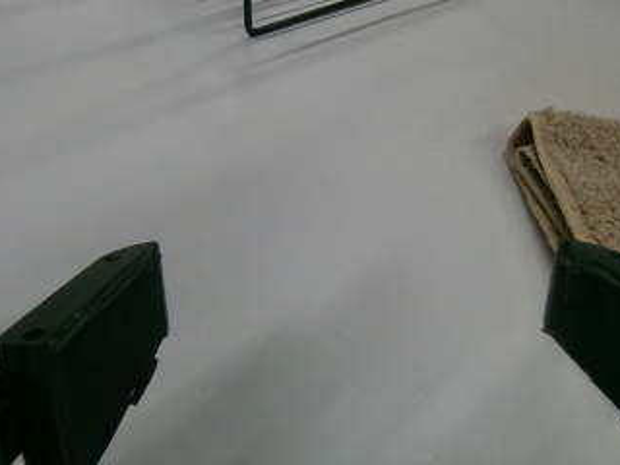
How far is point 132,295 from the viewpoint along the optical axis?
79 mm

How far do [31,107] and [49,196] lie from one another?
0.060m

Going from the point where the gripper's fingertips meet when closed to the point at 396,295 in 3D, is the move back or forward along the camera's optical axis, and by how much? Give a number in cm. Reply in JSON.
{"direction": "forward", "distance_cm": 4.2}

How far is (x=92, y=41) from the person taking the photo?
23.5 centimetres

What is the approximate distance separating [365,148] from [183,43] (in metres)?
0.128

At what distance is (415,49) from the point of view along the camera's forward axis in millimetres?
261

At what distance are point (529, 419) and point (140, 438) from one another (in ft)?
0.393

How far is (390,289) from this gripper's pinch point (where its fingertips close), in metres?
0.050

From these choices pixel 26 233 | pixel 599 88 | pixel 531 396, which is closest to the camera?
pixel 531 396

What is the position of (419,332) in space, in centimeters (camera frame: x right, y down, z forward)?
(3.9, 3.5, 14.8)

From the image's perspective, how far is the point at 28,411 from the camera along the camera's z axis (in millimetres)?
59

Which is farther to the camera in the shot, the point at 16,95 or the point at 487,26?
the point at 487,26

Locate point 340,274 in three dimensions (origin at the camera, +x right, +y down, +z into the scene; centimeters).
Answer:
(1.1, 1.6, 15.9)

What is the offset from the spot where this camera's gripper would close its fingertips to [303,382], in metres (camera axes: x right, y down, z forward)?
(-0.012, 0.040, 0.021)

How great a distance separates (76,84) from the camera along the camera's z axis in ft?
0.696

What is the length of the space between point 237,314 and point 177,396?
0.105 feet

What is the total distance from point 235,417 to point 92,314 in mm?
74

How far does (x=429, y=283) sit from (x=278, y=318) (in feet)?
0.194

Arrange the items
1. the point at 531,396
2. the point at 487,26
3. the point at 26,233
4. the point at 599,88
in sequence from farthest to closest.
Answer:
the point at 487,26 > the point at 599,88 > the point at 26,233 > the point at 531,396

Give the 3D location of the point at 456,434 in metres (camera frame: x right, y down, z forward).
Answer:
(0.045, 0.062, 0.128)

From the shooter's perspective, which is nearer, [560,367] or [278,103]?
[560,367]

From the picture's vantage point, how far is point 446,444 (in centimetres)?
12.6

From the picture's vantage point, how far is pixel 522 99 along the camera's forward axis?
0.782 feet

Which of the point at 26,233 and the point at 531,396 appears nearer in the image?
the point at 531,396

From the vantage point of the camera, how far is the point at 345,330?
14.6 centimetres

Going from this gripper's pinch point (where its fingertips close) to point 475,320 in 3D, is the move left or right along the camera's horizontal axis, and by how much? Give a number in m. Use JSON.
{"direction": "right", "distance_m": 0.050}

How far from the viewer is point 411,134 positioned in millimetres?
212
